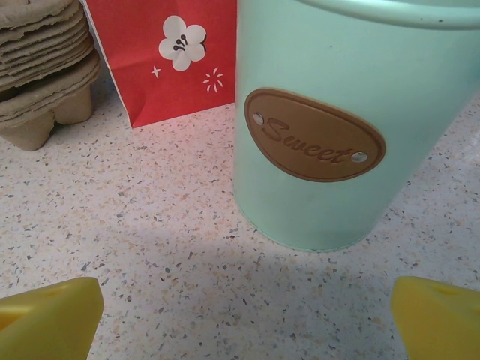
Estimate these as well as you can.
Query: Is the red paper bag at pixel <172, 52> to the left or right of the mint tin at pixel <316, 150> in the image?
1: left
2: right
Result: 1
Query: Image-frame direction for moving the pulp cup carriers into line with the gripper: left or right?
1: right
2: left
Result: 1
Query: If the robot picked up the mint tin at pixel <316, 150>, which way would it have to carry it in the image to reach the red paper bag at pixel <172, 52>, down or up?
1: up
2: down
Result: 1
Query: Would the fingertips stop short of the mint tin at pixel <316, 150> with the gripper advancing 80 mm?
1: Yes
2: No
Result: 2
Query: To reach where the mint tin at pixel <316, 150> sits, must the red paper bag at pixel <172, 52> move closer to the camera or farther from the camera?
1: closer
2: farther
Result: 1
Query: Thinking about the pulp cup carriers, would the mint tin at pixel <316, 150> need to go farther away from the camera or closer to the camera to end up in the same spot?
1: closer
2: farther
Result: 2
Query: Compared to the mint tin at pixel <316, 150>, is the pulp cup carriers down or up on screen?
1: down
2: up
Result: 2
